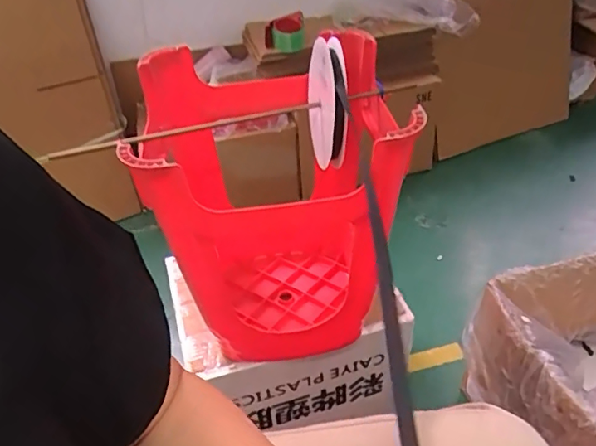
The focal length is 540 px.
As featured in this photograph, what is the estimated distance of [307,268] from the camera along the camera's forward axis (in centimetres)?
108.5

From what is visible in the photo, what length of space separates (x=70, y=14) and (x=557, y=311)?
4.743 feet

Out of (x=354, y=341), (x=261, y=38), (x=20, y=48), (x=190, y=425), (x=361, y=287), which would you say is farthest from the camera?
(x=261, y=38)

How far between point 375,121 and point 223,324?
0.409m

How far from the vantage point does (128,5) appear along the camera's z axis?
161.7 centimetres

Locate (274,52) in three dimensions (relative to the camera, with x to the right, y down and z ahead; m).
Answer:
(-0.067, -0.482, 1.526)

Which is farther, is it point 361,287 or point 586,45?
point 586,45

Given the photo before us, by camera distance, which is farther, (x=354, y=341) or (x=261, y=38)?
(x=261, y=38)

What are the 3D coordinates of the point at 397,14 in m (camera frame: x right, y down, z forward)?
(0.300, -0.631, 1.631)

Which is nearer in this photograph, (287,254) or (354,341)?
(354,341)

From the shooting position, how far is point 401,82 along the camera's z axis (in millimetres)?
1943

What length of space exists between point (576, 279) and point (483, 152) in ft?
3.127

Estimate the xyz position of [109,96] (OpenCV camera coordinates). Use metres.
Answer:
(-0.573, -0.386, 1.646)

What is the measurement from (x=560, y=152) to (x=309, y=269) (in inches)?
51.56

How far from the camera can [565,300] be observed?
40.85 inches

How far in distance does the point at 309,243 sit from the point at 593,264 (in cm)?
55.0

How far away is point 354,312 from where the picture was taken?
0.894m

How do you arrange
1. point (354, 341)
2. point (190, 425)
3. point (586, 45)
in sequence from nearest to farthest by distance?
point (190, 425) < point (354, 341) < point (586, 45)

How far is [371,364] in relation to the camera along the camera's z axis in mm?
1035

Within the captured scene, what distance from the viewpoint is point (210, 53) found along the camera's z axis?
5.456 ft

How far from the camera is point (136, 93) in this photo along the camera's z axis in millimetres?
1761

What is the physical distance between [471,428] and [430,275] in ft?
4.032

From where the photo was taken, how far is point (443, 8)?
5.406ft
